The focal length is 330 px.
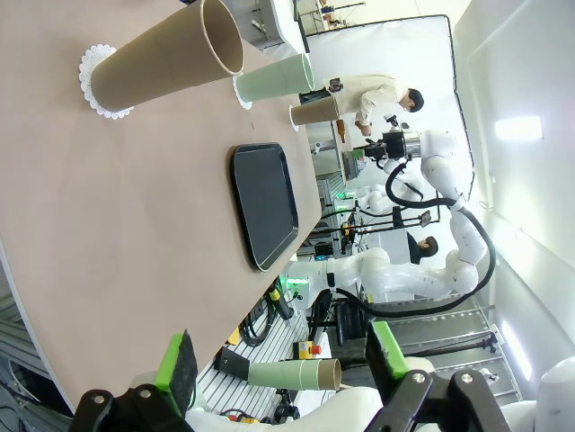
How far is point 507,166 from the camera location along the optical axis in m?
3.15

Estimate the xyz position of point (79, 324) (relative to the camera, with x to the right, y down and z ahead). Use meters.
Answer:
(-0.196, 0.098, 0.252)

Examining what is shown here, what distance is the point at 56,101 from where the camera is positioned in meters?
0.24

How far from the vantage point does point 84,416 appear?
2.66 inches

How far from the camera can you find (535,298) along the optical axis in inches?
110.25

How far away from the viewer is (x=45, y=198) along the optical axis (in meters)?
0.23

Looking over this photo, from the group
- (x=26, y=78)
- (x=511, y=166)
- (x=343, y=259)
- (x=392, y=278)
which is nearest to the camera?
(x=26, y=78)

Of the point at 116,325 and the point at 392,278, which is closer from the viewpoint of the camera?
the point at 116,325

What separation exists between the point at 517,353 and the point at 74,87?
179.76 inches

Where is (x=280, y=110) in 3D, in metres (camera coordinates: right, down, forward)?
(-0.020, -0.340, 0.967)

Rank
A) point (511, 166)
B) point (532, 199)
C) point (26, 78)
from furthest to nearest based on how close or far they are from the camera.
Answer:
1. point (511, 166)
2. point (532, 199)
3. point (26, 78)

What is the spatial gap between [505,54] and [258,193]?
3475mm

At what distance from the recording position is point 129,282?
327 millimetres

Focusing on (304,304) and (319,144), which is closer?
(304,304)

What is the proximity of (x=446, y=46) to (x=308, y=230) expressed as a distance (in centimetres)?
272.5

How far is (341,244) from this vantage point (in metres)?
2.67

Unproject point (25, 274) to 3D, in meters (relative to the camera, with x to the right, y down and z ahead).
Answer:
(-0.218, 0.045, 0.206)

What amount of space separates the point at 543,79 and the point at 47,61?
3367 millimetres

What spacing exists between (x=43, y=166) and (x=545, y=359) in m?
4.04

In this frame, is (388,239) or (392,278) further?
(388,239)

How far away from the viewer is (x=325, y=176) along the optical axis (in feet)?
9.10

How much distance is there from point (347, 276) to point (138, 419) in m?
1.11

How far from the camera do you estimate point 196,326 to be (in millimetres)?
434
